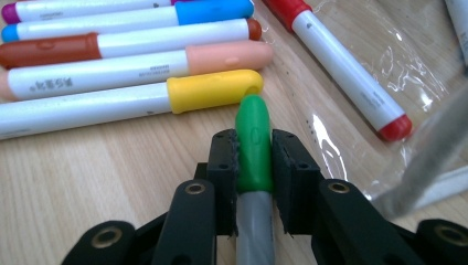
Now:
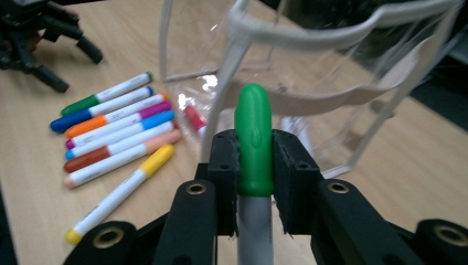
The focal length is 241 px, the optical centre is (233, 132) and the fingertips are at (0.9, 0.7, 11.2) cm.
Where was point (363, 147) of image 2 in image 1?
out of view
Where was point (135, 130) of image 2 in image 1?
[162, 21]
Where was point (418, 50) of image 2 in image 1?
out of view
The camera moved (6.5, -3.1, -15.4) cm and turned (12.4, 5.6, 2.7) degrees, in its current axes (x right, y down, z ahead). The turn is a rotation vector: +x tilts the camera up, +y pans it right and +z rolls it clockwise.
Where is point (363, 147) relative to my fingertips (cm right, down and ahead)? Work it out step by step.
In image 1: out of view, so can't triangulate
Estimated depth ~ 29.4 cm
Right of the camera = (x - centre x) * depth / focal length = (363 - 233) * 29.4 / 241 = 15.9 cm
Down from the camera = (y - centre y) * depth / focal length = (147 - 132) * 29.4 / 241 = 1.8 cm
Offset = (right, down, depth) - fingertips = (15.9, 1.8, 29.4) - (0.9, 0.7, 11.2) = (15.0, 1.1, 18.2) cm
Between the fingers? no
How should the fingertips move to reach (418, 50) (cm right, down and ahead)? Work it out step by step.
In image 1: out of view, so can't triangulate
Estimated depth ~ 18.4 cm
Right of the camera ~ 14.3 cm
Down from the camera ~ -6.4 cm
Offset = (right, down, depth) - fingertips = (14.3, -6.4, 18.4) - (0.9, 0.7, 11.2) = (13.4, -7.1, 7.2) cm
Between the fingers? no
